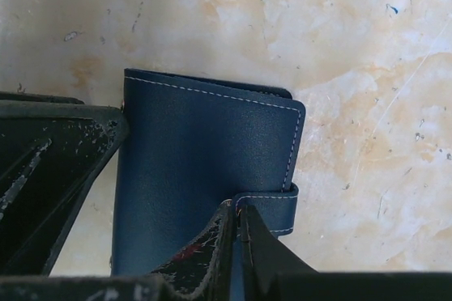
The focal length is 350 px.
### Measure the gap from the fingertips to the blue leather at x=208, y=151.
1.1 inches

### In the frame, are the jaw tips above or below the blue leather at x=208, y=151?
below

